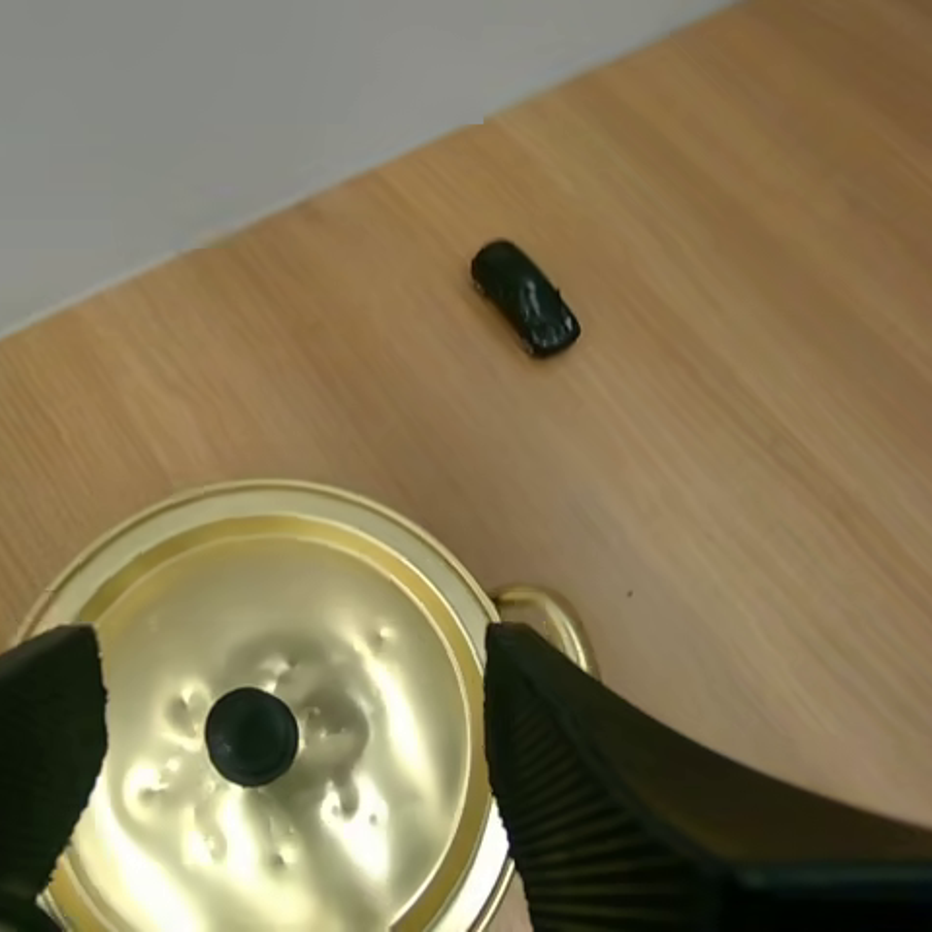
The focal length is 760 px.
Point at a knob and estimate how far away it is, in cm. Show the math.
Location: (253, 736)
Endpoints: (216, 702), (286, 772)
Size in pixels = sqrt((286 - 216)^2 + (772 - 702)^2) = 99 px
Real size: about 2.9 cm
Depth = focal length * real size / size in pixels = 760 * 2.9 / 99 = 22.3 cm
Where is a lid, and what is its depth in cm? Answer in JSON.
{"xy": [342, 641], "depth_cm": 24.3}
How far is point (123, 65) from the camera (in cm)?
29.1
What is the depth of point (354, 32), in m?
0.343
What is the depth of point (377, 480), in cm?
34.7
